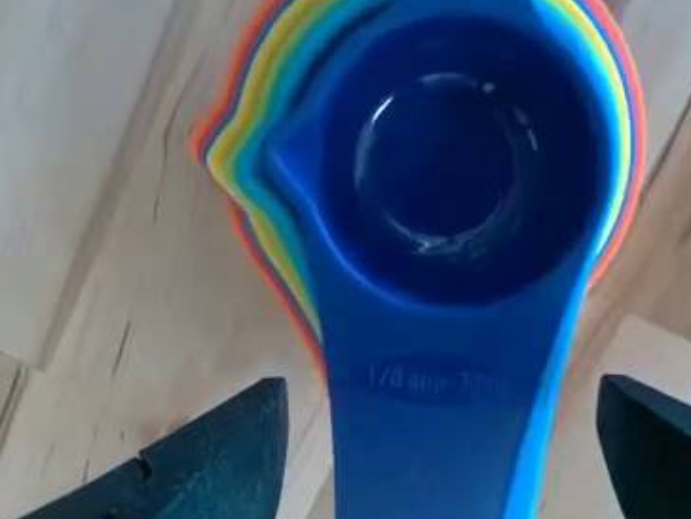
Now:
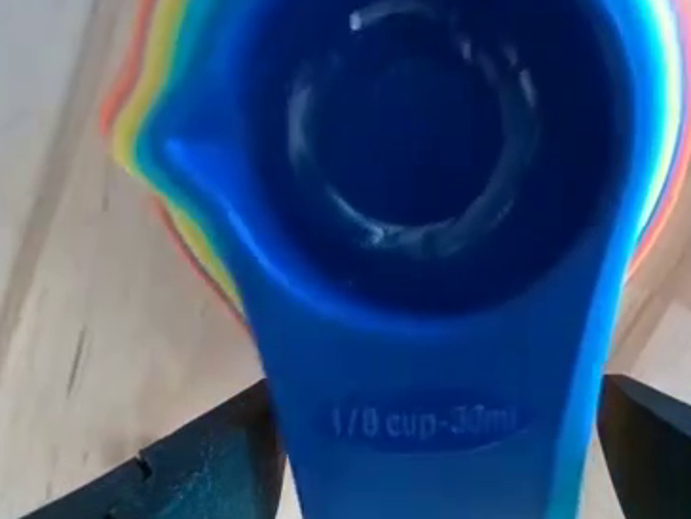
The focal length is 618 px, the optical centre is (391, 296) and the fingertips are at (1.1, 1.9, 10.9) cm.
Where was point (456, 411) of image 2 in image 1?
[461, 375]
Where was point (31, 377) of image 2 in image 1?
[79, 364]
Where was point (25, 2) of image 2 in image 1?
[100, 43]
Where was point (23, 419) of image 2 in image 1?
[69, 401]
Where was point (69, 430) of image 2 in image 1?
[110, 412]
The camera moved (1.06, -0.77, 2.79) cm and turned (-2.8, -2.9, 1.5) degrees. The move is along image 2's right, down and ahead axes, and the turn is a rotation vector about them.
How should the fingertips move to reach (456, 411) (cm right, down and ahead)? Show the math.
In image 1: (461, 375)
Lens distortion: small
With the camera's turn undone = (461, 375) rotated by (2.8, 2.9, -1.5) degrees = (494, 343)
Shift in y = 343 - 411 = -68 px
Pixels from centre = 343 - 296 = 47 px
Depth = (focal length * move down - pixels from centre * move ahead) / shift = (618 * (-0.77) - 47 * 2.79) / (-68) = (-475.86 - 131.13) / (-68) = -606.99 / (-68) = 8.9 cm
Right of the camera = (x - centre x) * depth / focal length = (456 - 391) * 8.9 / 618 = 0.9 cm
Down from the camera = (y - centre y) * depth / focal length = (411 - 296) * 8.9 / 618 = 1.7 cm
From the fingertips = (right, down, depth) - fingertips = (0.9, 1.7, 8.9) - (1.1, 1.9, 10.9) = (-0.2, -0.2, -2.0) cm
Is that point where the fingertips would close? yes
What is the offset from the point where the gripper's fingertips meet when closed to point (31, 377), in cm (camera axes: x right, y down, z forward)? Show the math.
In image 1: (79, 364)
Lens distortion: small
With the camera's turn undone = (79, 364) rotated by (2.8, 2.9, -1.5) degrees = (120, 340)
Shift in x = 120 - 31 = 89 px
Pixels from centre = 120 - 391 = -271 px
Depth = (focal length * move right - pixels from centre * move ahead) / shift = (618 * 1.06 - (-271) * 2.79) / 89 = (655.08 - (-756.09)) / 89 = 1411.17 / 89 = 15.9 cm
Right of the camera = (x - centre x) * depth / focal length = (31 - 391) * 15.9 / 618 = -9.3 cm
Down from the camera = (y - centre y) * depth / focal length = (377 - 296) * 15.9 / 618 = 2.1 cm
From the fingertips = (right, down, depth) - fingertips = (-9.3, 2.1, 15.9) - (1.1, 1.9, 10.9) = (-10.4, 0.2, 5.0) cm
Is that point where the fingertips would close? no
